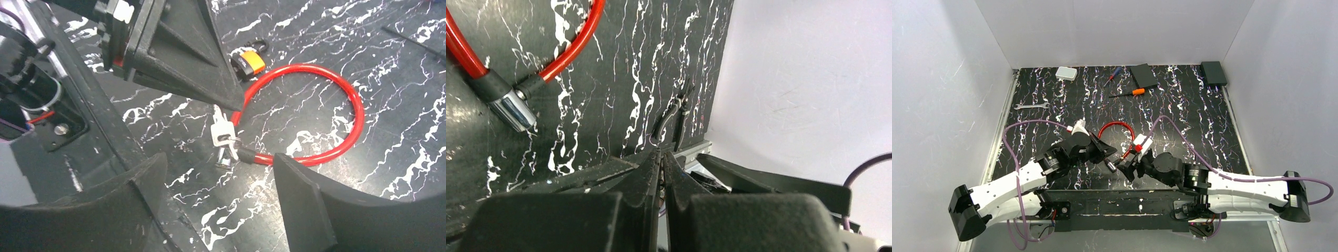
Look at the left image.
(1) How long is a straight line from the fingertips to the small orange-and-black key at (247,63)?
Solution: 0.256 m
